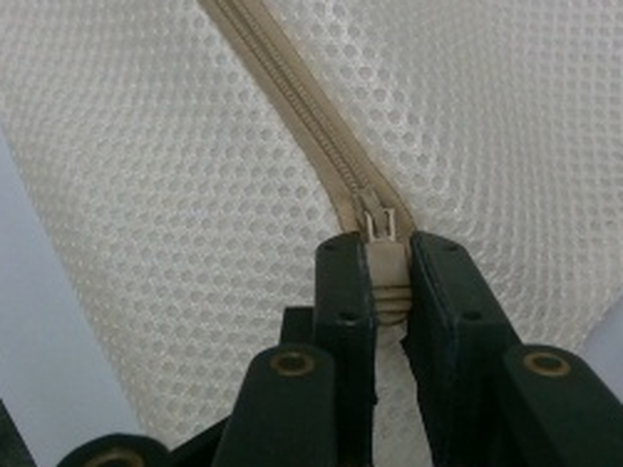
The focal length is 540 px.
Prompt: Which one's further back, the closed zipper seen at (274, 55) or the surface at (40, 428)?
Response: That would be the surface at (40, 428).

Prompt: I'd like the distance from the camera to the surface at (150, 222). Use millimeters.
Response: It's about 111 mm away.

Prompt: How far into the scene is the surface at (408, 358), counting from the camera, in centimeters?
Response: Maybe 9.1 cm.

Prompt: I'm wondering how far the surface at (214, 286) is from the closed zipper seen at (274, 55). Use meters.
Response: roughly 0.045 m

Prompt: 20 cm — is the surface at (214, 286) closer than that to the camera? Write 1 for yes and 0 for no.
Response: 1

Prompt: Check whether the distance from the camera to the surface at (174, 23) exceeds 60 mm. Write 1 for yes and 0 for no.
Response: 1

